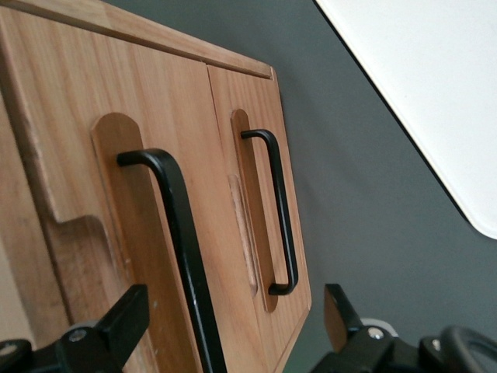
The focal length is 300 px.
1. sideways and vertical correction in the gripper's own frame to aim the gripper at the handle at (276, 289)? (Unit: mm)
Right 34 millimeters, then down 72 millimeters
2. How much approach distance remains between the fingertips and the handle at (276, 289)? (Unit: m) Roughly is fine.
0.15 meters
